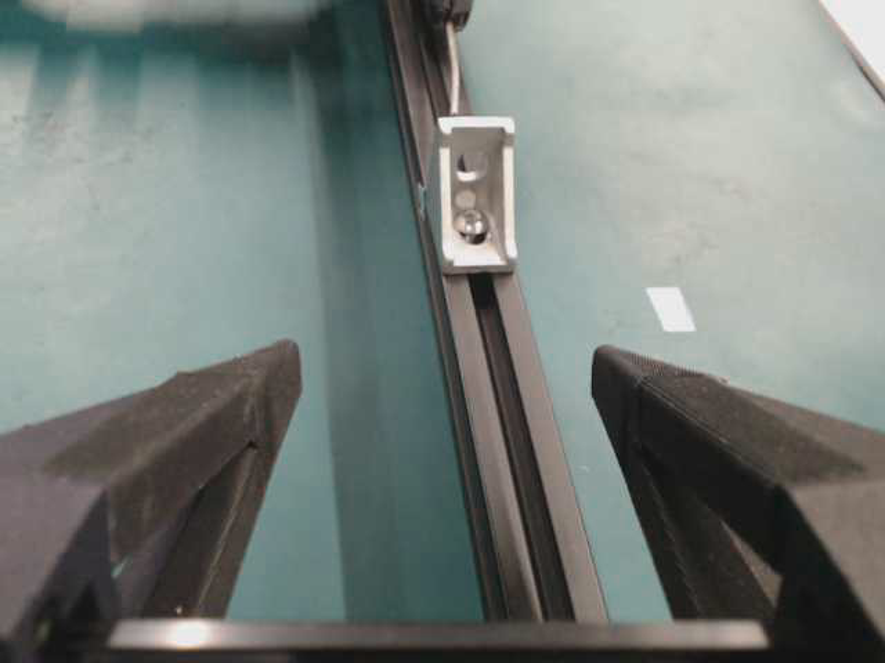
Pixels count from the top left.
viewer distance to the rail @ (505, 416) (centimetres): 19.1
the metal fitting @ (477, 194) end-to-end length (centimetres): 3.7
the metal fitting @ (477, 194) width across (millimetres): 18
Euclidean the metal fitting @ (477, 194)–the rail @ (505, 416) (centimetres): 6.3
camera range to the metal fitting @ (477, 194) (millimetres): 225
